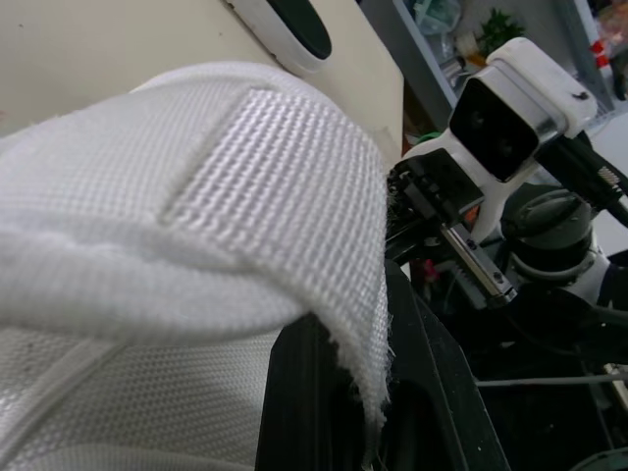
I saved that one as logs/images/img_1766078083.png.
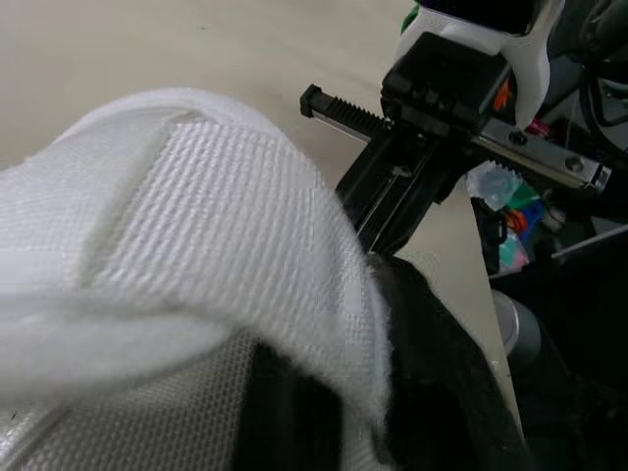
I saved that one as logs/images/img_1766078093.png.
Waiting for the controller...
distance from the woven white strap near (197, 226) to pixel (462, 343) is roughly 1.8 inches
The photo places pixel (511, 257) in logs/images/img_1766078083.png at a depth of 12.4 inches.
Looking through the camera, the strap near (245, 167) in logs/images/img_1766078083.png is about 2.3 inches away.
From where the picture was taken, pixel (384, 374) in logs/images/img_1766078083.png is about 2.4 inches away.
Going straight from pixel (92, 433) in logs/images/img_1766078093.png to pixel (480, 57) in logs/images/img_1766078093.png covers 5.6 inches.
